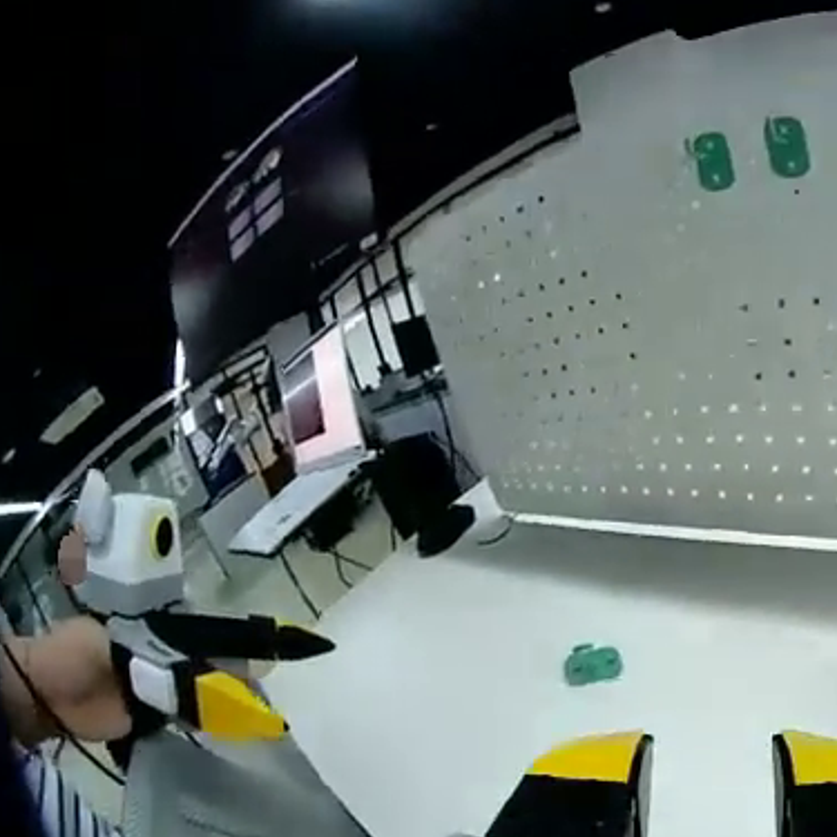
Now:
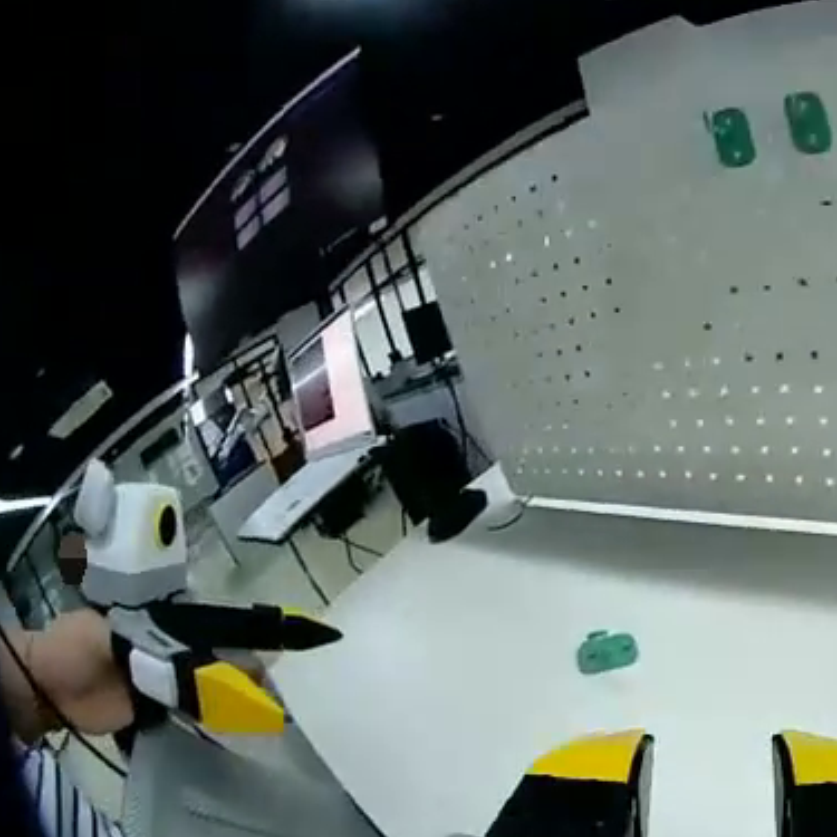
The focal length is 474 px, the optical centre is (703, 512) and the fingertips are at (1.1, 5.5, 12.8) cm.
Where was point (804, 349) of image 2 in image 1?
[783, 369]
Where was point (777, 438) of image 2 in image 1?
[758, 456]
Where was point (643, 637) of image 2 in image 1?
[627, 651]
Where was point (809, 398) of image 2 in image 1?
[787, 417]
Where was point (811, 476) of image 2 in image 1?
[791, 493]
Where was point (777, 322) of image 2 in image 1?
[757, 342]
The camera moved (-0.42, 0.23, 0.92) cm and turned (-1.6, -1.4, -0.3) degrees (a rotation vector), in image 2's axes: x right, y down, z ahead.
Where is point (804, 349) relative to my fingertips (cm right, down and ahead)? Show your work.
In image 1: (783, 369)
Lens distortion: small
With the camera's turn undone = (783, 369) rotated by (1.6, 1.4, 0.3) degrees = (797, 354)
Parallax in x = 797 - 804 = -7 px, too small to triangulate
Depth by eye ~ 30.9 cm
Right of the camera ~ 7.0 cm
Down from the camera ~ -11.3 cm
From the fingertips = (right, down, depth) - fingertips = (7.0, -11.3, 30.9) - (1.1, 5.5, 12.8) = (5.9, -16.8, 18.1) cm
Between the fingers? no
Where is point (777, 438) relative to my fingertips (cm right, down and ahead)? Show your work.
In image 1: (758, 456)
Lens distortion: small
With the camera's turn undone = (758, 456) rotated by (1.6, 1.4, 0.3) degrees = (770, 443)
Parallax in x = 770 - 777 = -7 px, too small to triangulate
Depth by eye ~ 36.1 cm
Right of the camera ~ 5.8 cm
Down from the camera ~ -5.8 cm
From the fingertips = (right, down, depth) - fingertips = (5.8, -5.8, 36.1) - (1.1, 5.5, 12.8) = (4.7, -11.3, 23.3) cm
Between the fingers? no
